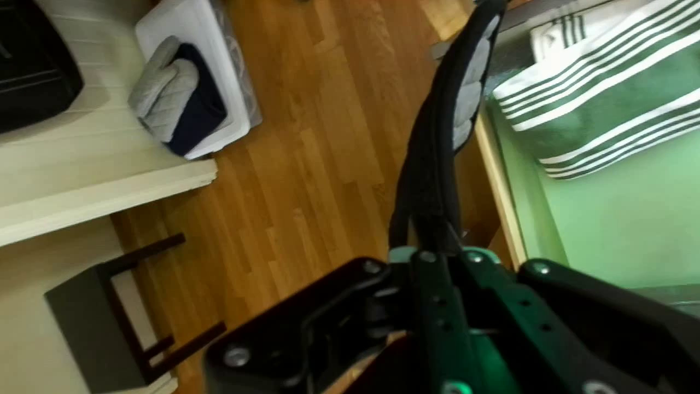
- Camera distance of pixel (355, 235) in metres? Round it.
- about 1.6 m
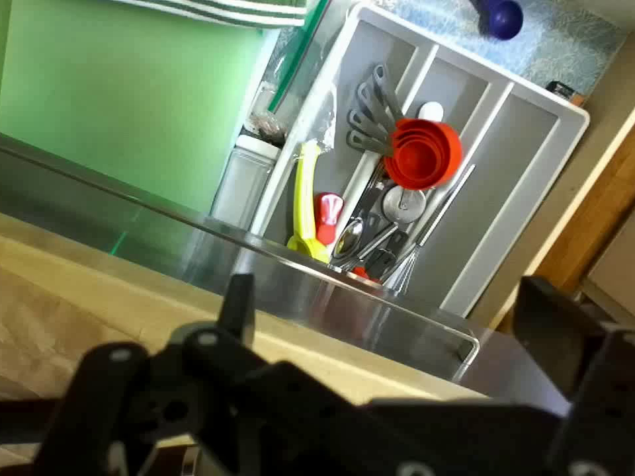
- Camera distance of the grey utensil tray @ (499, 198) in metres? Round it.
- about 0.6 m
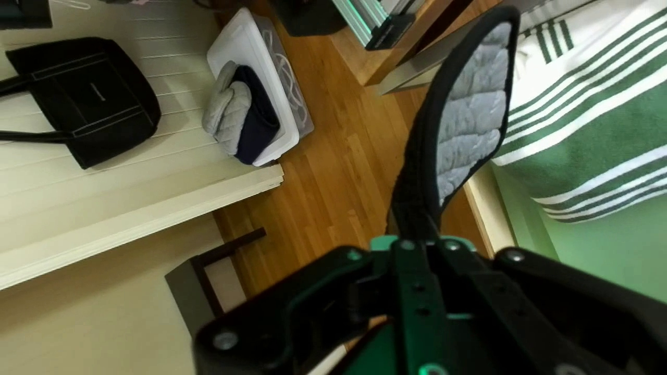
- Camera distance of pixel (174, 86) in metres? Round it.
- about 1.8 m
